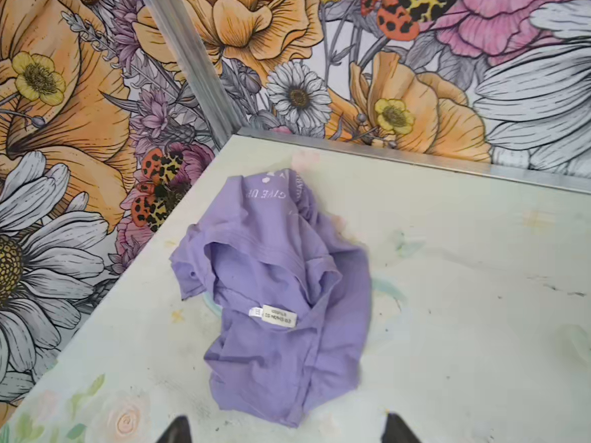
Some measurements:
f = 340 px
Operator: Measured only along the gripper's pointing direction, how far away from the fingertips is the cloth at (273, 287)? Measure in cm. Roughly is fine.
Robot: 26
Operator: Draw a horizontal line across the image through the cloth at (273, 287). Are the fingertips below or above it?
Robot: below
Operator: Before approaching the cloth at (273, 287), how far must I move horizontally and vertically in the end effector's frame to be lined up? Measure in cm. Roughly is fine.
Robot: 1 to the left, 13 down
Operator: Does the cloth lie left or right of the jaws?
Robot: left
